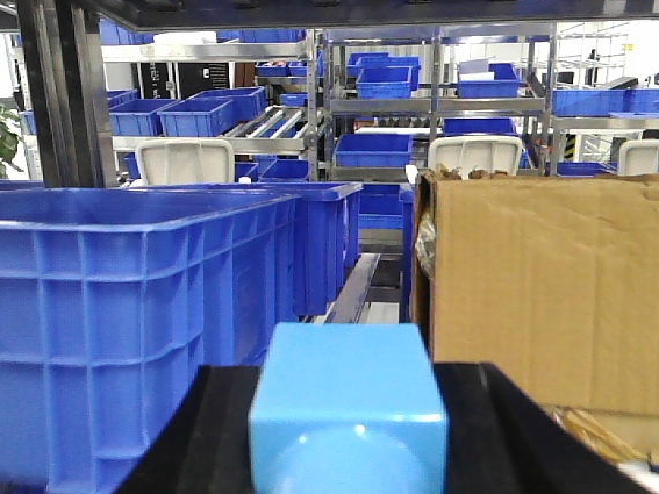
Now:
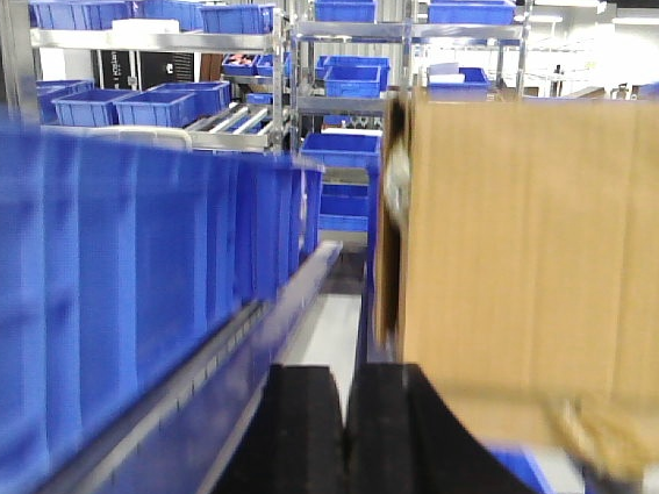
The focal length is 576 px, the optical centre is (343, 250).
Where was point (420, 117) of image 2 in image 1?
[441, 197]
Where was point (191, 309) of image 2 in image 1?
[263, 327]
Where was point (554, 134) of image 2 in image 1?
[541, 206]
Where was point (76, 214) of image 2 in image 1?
[200, 275]
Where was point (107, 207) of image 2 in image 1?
[215, 264]
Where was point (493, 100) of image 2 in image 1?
[495, 182]
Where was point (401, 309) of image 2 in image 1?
[431, 335]
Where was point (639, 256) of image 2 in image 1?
[607, 295]
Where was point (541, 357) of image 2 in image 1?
[535, 370]
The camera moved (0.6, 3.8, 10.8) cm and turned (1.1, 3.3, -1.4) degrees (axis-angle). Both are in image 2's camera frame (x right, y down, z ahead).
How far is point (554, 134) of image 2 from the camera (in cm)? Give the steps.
Match in image 1: (541, 206)
Lens distortion: small
Without the rotation = (541, 206) rotated by (-1.1, -3.3, 1.4) degrees = (505, 222)
Disparity in y = 222 - 134 = 88 px
Pixels from centre = 222 - 250 = -28 px
Depth = (focal length × move down - pixels from centre × move ahead) / disparity = (576 × 3.8 - (-28) × 10.8) / 88 = (2188.8 - (-302.4)) / 88 = 2491.2 / 88 = 28.3 cm
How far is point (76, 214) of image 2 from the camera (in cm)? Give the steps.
Match in image 1: (200, 275)
Lens distortion: small
Without the rotation = (200, 275) rotated by (-1.1, -3.3, 1.4) degrees = (163, 283)
Disparity in x = 163 - 76 = 87 px
Pixels from centre = 163 - 343 = -180 px
Depth = (focal length × move right - pixels from centre × move ahead) / disparity = (576 × 0.6 - (-180) × 10.8) / 87 = (345.6 - (-1944)) / 87 = 2289.6 / 87 = 26.3 cm
